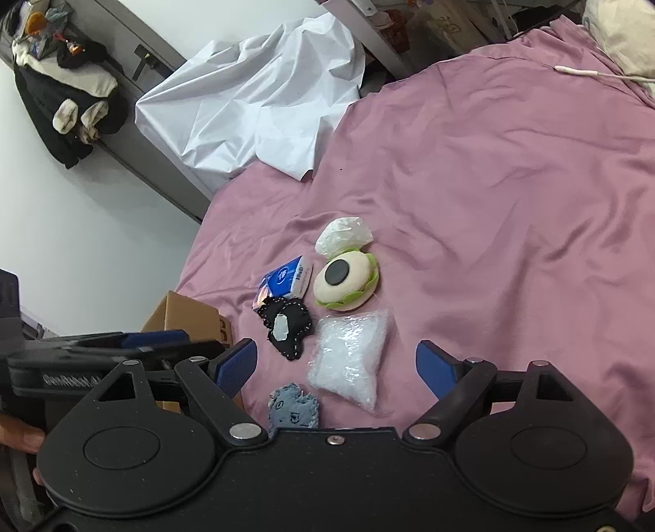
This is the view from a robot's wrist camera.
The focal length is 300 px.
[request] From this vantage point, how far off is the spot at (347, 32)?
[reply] about 47.9 cm
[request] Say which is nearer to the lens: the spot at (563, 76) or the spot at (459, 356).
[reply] the spot at (459, 356)
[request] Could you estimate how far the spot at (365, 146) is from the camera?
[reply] about 39.7 cm
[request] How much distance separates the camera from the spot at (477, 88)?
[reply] about 31.8 cm
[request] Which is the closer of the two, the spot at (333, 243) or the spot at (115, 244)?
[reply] the spot at (333, 243)
